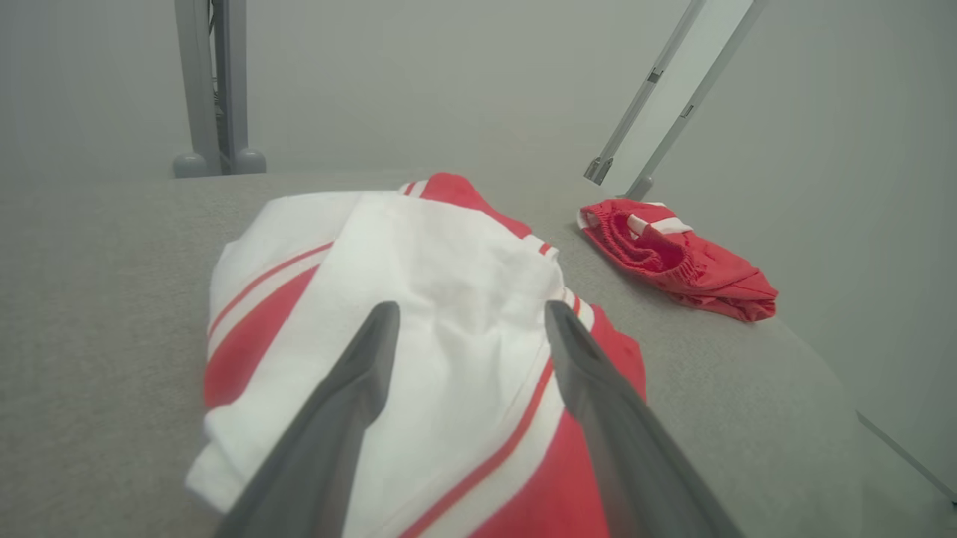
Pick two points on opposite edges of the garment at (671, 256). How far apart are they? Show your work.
True size ≈ 20.1 cm
Endpoints: (594, 205), (765, 318)
Size in the image = √((765 − 594)² + (318 − 205)²) = 205 px
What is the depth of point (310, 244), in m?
0.12
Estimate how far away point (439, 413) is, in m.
0.10
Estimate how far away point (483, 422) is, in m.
0.11
